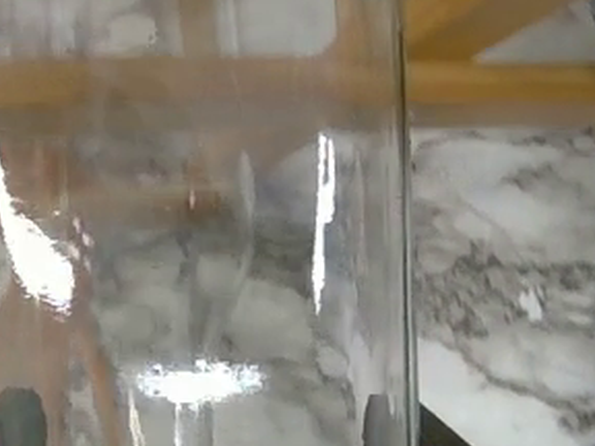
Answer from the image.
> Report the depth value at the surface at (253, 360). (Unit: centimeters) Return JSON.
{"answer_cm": 10.7}
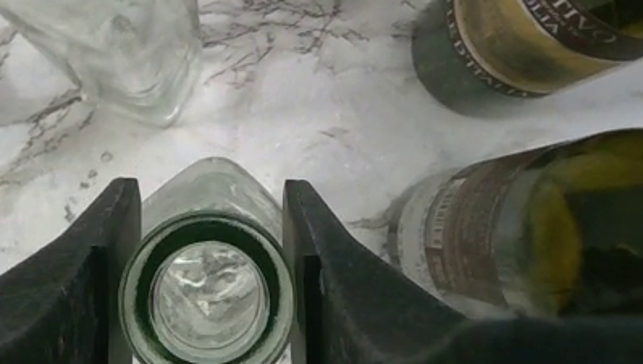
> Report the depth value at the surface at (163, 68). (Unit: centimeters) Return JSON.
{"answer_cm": 27.5}
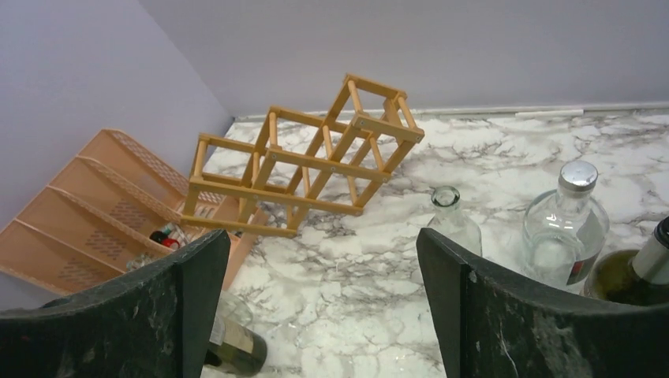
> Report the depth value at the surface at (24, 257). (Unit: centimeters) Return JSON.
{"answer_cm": 66.5}
